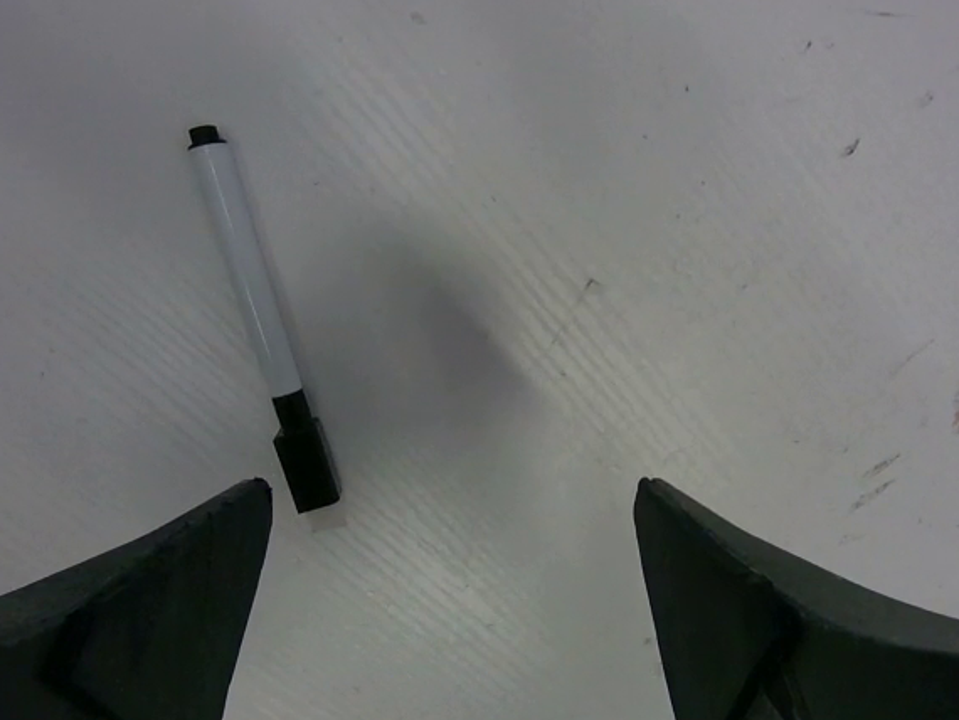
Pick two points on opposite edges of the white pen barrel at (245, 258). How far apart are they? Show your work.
True span ≈ 7.2 cm
Edges: (203, 128), (288, 392)
Span in the image = √((288 − 203)² + (392 − 128)²) = 277 px
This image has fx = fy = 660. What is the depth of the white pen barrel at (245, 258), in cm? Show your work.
Distance from the camera = focal length × true span / span in the image = 660 × 7.2 / 277 = 17.2 cm
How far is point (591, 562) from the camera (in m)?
0.213
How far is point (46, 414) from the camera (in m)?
0.179
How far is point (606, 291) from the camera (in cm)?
19.6
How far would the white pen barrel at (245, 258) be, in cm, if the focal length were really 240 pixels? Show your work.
Distance from the camera = focal length × true span / span in the image = 240 × 7.2 / 277 = 6.2 cm
